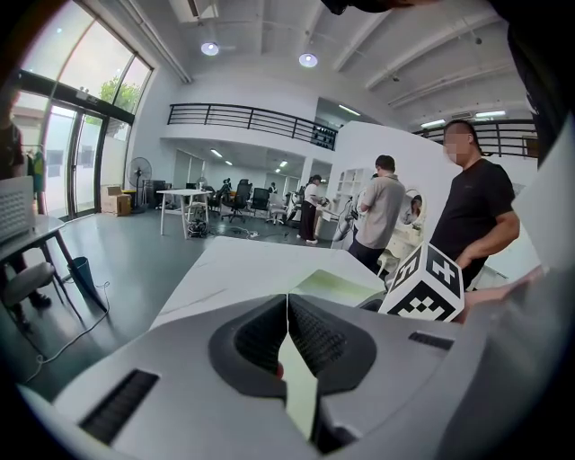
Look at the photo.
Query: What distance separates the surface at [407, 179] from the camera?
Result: 2.08 m
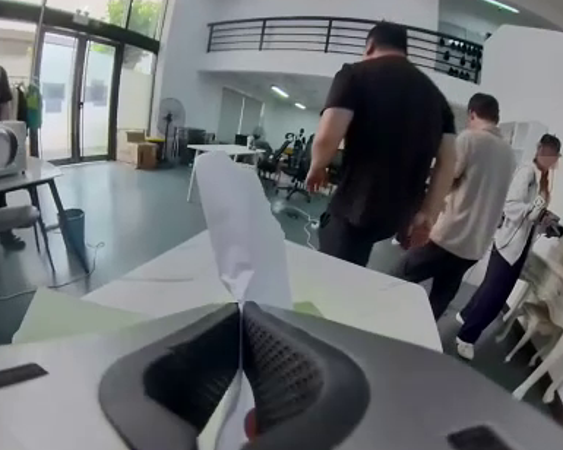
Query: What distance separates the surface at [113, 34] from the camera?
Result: 2.92 m
